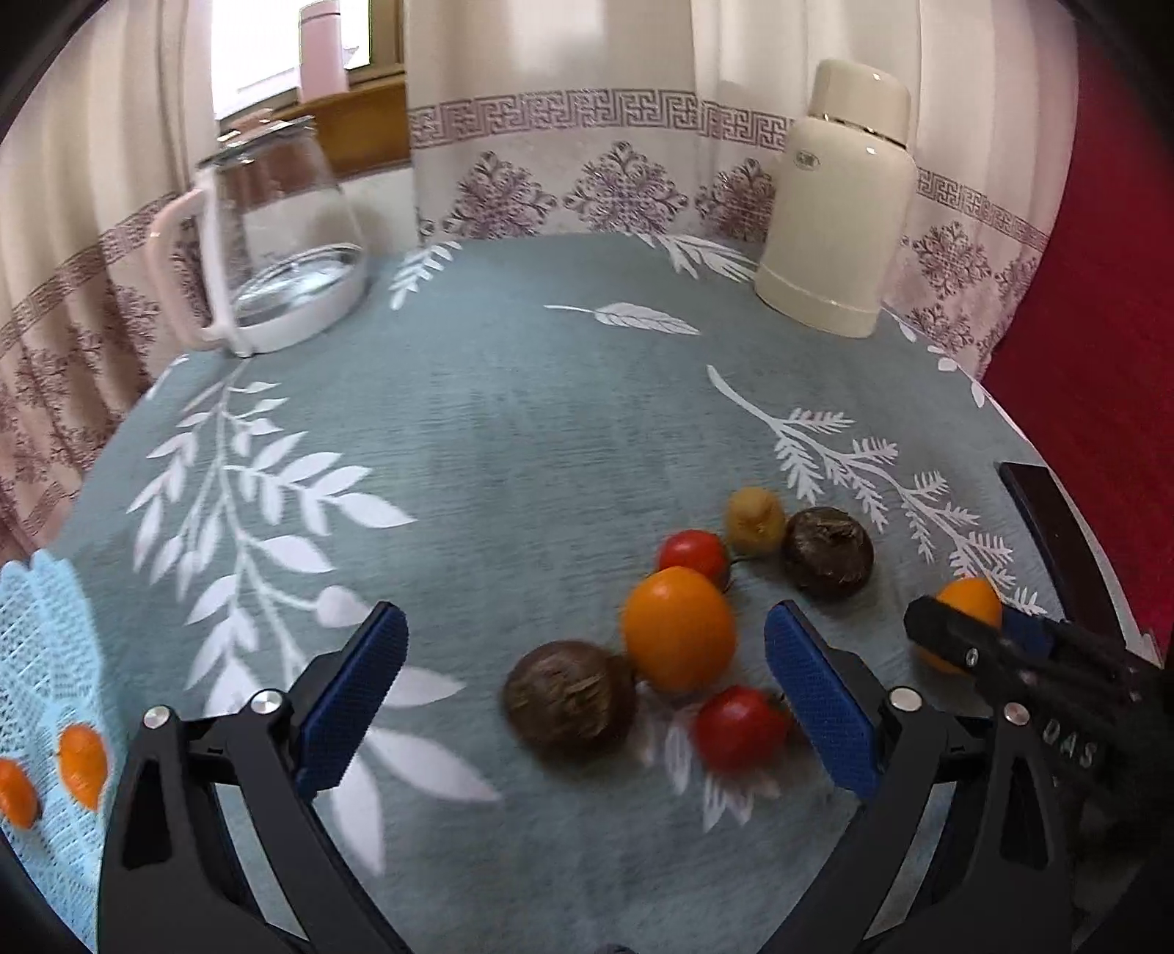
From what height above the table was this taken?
Roughly 6.0 inches.

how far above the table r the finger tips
Roughly 1.3 inches.

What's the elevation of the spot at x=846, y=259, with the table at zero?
Roughly 2.4 inches.

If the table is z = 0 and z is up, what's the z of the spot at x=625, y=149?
Roughly 3.8 inches.

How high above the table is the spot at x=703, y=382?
Roughly 0.0 inches.

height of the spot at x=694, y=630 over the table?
Roughly 1.1 inches.

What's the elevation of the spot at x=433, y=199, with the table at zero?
Roughly 2.1 inches.

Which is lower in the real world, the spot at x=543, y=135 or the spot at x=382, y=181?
The spot at x=382, y=181.

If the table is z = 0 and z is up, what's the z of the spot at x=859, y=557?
Roughly 0.8 inches.

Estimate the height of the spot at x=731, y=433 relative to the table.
Roughly 0.0 inches.

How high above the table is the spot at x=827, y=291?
Roughly 1.2 inches.

